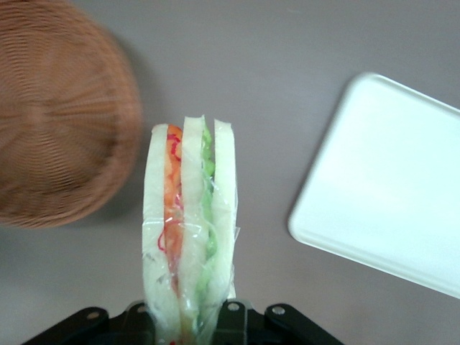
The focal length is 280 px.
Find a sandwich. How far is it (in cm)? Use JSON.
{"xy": [189, 226], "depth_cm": 11.2}
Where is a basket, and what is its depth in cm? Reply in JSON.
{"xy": [70, 118], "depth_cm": 38.2}
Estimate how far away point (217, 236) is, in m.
0.11
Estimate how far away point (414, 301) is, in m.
0.47
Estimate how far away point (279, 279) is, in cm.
45.1
